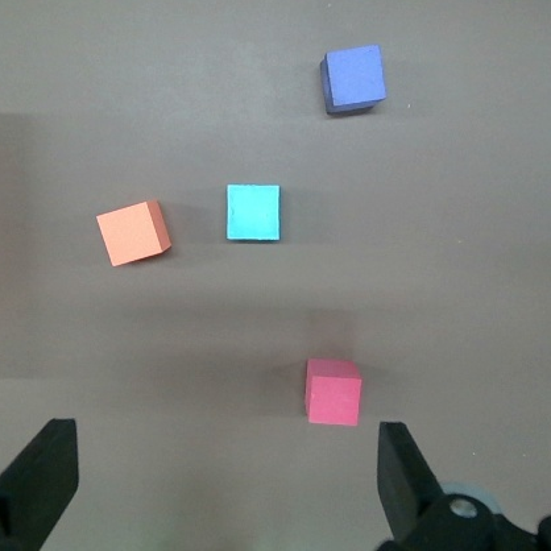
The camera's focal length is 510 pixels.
Query: If the gripper were to line up with the block at <133, 231>, would it shift left or right?
Result: Left
Query: Work out how far the gripper fingertips are from the sky-blue foam cube at <253, 202>. Give it in cm.
Result: Roughly 42 cm
Query: wrist cam says up or down from the tool axis for the block at <133, 231>?
Result: Up
Query: Is the block at <133, 231> beyond where the jaws end up after a 21 cm advance along their pointing direction? Write 1 for yes and 0 for no.
Result: 1
